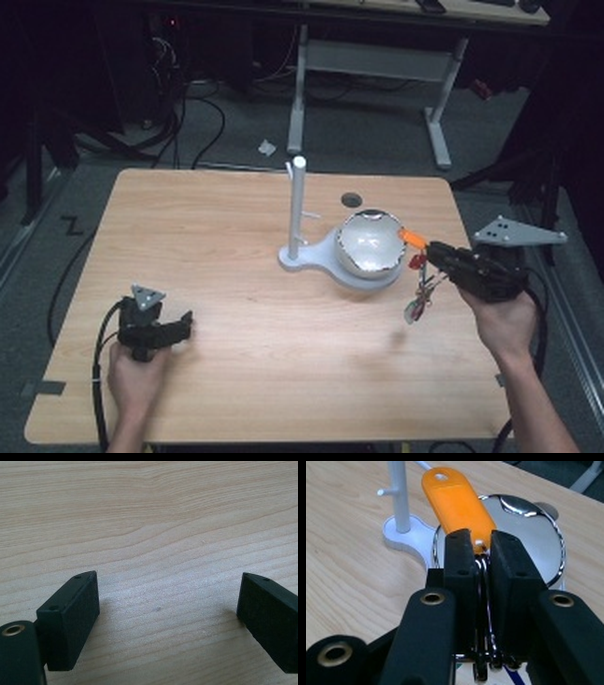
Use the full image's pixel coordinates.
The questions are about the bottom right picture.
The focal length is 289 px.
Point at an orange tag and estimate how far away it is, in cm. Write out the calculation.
Pixel: (457, 505)
Opposite edges: (438, 521), (478, 497)
Apparent span = √((478 − 438)² + (521 − 497)²) = 47 px
Actual span ≈ 2.9 cm
Distance from the camera = focal length × actual span / apparent span = 289 × 2.9 / 47 = 17.8 cm
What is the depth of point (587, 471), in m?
1.592
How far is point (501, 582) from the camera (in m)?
0.085
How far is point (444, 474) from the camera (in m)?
0.195
